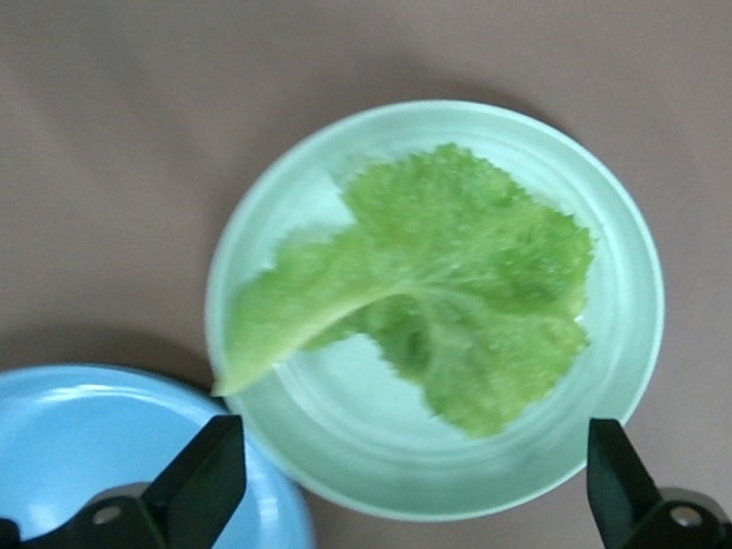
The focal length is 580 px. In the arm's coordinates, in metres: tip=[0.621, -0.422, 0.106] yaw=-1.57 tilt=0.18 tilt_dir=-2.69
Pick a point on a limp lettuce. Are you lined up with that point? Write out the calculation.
Limp lettuce: at (456, 269)
Where the gripper would land: (411, 315)
Offset right in the image ≈ 0.020 m
Offset up in the image ≈ 0.021 m
Image right, in the arm's axes = (cos(yaw), sin(yaw)) = (cos(-1.57), sin(-1.57)) = (0.001, -1.000)
Image up, in the arm's axes = (-sin(yaw), cos(yaw)) = (1.000, 0.001)
Move = offset right × image right + offset up × image up = 0.020 × (0.001, -1.000) + 0.021 × (1.000, 0.001) = (0.021, -0.020) m
New position = tip + move = (0.621, -0.422) + (0.021, -0.020) = (0.642, -0.442) m
Distance to move = √(0.021² + (-0.020)²) = 0.029 m
Lined up (within 0.02 m)? 0.029 ≥ 0.02, so no
